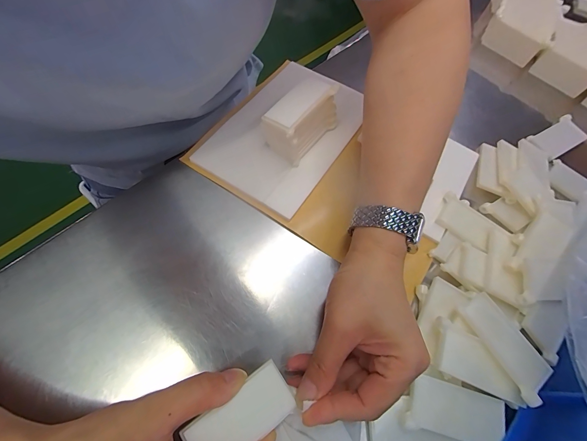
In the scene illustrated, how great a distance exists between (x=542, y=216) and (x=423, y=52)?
0.196 metres

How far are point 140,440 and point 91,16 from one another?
0.248m

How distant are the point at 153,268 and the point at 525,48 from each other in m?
0.695

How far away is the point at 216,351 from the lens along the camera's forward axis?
51.7 cm

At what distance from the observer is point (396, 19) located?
0.245m

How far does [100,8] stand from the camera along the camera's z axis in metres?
0.169

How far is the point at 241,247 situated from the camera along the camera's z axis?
0.591 m

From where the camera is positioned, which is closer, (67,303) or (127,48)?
(127,48)

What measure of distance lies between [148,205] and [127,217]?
0.147 ft

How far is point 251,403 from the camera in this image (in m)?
0.194

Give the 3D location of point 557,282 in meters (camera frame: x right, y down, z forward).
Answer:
(0.219, 0.053, 0.246)

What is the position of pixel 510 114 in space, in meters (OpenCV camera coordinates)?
(0.345, -0.168, 0.476)

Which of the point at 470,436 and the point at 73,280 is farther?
the point at 73,280

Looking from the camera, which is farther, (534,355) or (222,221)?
(222,221)

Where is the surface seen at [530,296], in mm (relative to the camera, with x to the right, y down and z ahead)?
(198, 65, 246)

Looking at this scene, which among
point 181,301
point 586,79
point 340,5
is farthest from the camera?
point 340,5

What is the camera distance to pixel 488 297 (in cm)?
25.7

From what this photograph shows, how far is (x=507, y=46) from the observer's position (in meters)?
0.454

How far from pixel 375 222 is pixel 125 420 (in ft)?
0.684

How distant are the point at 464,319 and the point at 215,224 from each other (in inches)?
18.38

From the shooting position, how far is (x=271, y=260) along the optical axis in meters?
0.593

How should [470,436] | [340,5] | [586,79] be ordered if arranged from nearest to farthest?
1. [470,436]
2. [586,79]
3. [340,5]

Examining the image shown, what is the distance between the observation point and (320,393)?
191mm
